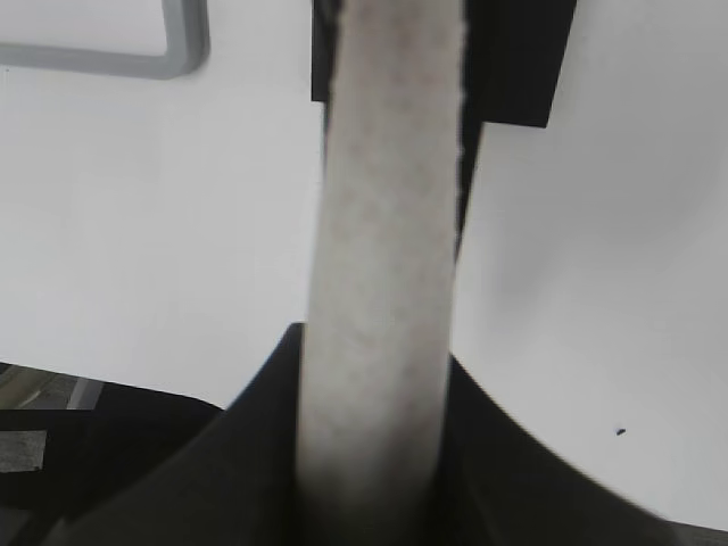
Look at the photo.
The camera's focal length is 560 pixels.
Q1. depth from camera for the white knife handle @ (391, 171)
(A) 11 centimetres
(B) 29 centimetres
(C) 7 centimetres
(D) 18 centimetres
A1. C

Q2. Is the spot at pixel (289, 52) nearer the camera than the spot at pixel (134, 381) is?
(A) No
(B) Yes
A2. B

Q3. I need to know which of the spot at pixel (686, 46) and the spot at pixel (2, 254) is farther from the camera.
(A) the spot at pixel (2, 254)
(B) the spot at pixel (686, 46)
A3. A

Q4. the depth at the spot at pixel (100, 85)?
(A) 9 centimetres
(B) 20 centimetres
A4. B

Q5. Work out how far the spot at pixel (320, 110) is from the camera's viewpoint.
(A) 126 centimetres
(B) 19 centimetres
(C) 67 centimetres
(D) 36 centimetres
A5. B

